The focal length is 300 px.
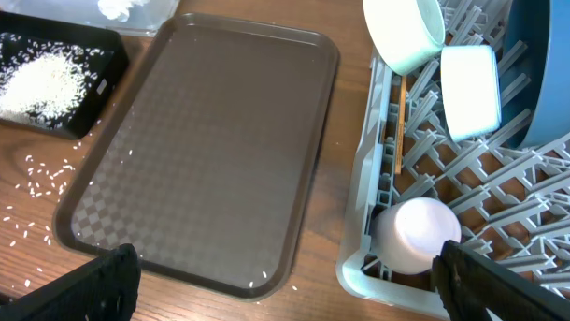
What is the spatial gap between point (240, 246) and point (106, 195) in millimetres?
190

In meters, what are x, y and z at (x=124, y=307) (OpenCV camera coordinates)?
(-0.045, 0.042, 0.085)

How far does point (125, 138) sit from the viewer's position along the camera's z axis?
426 millimetres

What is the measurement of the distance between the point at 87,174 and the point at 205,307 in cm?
23.6

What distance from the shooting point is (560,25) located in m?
0.246

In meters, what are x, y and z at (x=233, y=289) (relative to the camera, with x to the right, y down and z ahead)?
(-0.058, 0.145, 0.342)

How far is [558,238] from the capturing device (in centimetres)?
34.8

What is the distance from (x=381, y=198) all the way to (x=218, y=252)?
0.207 meters

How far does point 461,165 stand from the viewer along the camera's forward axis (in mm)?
369

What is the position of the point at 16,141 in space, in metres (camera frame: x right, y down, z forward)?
(-0.386, -0.027, 0.427)

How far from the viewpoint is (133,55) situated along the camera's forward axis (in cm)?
48.9

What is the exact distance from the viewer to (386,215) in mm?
299

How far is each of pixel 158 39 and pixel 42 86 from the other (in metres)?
0.192

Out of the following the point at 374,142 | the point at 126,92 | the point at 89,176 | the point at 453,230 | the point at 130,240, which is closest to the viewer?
the point at 453,230

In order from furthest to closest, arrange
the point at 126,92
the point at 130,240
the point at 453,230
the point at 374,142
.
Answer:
the point at 126,92, the point at 130,240, the point at 374,142, the point at 453,230

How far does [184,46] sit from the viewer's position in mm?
496

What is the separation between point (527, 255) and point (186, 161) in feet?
1.390

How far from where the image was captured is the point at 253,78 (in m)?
0.466

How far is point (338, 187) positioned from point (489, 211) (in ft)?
0.596

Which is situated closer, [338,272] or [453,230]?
[453,230]

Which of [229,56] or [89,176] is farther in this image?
[229,56]

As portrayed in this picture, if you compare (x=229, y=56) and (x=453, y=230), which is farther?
(x=229, y=56)

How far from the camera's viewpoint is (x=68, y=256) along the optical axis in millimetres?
359
